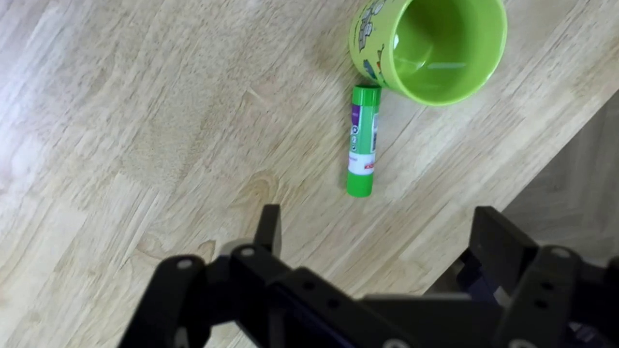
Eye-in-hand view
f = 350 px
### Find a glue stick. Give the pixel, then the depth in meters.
<362, 140>, 0.329 m

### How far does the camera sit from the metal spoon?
This image doesn't seem to have a metal spoon in it.

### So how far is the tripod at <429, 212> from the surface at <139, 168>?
I don't see the tripod anywhere in the frame.

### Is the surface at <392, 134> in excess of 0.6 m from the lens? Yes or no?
no

